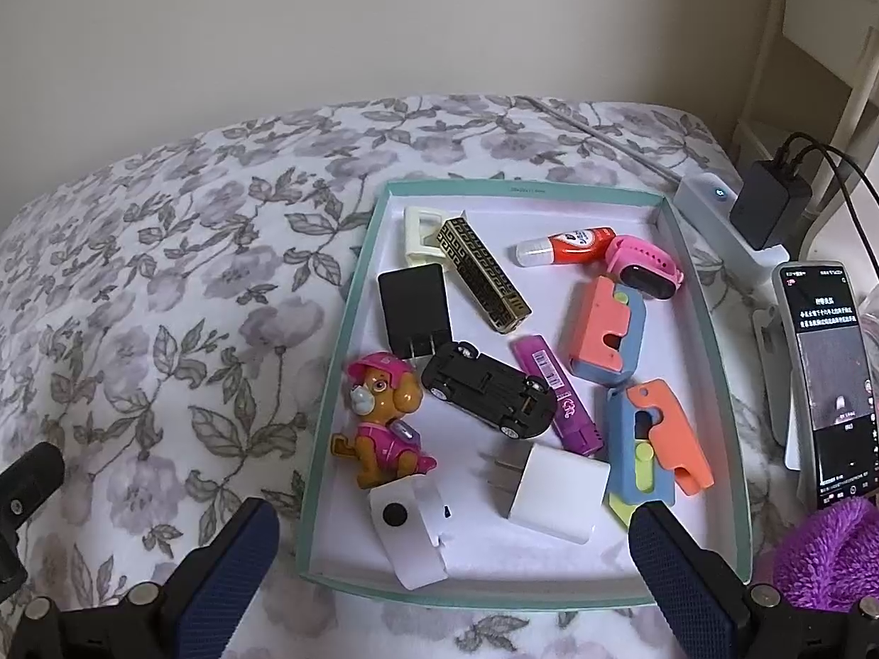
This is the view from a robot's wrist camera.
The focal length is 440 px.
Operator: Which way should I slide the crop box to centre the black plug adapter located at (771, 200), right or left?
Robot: right
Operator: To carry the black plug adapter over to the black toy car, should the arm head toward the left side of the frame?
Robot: yes
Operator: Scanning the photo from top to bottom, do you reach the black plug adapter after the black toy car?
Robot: no
